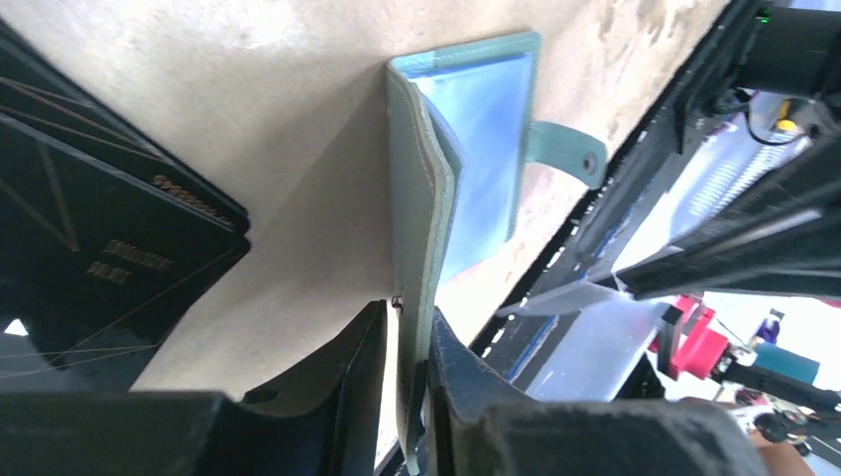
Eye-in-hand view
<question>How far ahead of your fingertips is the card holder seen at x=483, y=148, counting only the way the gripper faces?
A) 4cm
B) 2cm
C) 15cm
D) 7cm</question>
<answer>D</answer>
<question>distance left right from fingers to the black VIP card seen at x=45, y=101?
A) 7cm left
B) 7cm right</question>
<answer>A</answer>
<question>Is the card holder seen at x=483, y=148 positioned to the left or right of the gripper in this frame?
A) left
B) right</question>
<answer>B</answer>
